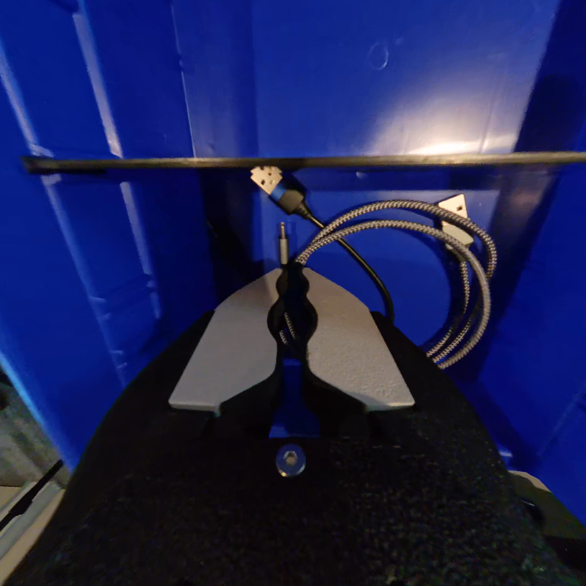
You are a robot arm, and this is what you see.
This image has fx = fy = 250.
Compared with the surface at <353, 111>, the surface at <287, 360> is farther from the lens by 67 millimeters.
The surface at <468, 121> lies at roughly 113 millimeters from the camera.
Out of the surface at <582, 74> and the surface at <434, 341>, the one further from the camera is the surface at <434, 341>.
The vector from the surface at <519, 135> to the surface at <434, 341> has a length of 116 millimeters.
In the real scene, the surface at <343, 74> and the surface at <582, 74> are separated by 97 millimeters, point to point.
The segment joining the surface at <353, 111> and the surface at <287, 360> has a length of 156 millimeters.
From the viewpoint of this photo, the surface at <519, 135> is 113 millimeters away.
